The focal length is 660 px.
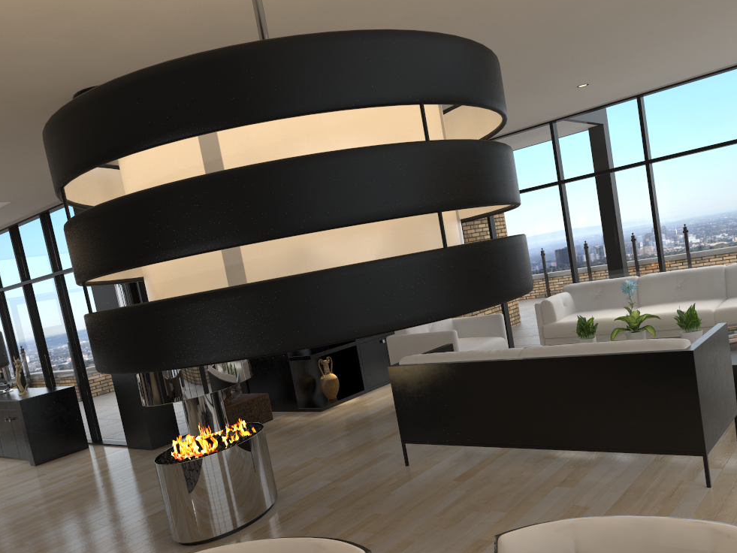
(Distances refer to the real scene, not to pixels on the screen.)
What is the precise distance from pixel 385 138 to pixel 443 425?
4.00 meters

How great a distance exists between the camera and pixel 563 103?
22.8 feet

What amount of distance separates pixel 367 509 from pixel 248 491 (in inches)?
30.2

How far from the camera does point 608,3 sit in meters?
4.09

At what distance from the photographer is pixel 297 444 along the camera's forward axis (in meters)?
5.93

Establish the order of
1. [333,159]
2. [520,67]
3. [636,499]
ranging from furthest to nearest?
[520,67] > [636,499] > [333,159]

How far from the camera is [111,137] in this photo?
603mm

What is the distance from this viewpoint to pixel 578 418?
3.85 m

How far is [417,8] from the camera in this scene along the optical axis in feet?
11.8

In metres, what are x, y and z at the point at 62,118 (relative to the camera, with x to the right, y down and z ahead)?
(-0.29, -0.15, 0.64)

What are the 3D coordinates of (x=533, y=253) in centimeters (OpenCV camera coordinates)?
(203, -28, 824)

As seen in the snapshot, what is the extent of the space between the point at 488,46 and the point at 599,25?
0.73m

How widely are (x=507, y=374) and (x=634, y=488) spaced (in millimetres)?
978

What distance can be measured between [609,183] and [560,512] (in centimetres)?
501

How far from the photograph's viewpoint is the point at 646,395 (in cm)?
360

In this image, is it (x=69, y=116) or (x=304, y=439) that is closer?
(x=69, y=116)

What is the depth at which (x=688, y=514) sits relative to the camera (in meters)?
3.17

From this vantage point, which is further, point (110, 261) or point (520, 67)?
point (520, 67)

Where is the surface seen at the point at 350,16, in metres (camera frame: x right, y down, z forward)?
(-0.09, -1.32, 3.53)

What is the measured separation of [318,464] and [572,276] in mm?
4209

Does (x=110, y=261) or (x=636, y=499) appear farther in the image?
(x=636, y=499)

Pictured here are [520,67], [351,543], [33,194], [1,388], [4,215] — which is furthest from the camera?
[1,388]

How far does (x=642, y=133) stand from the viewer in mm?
7259
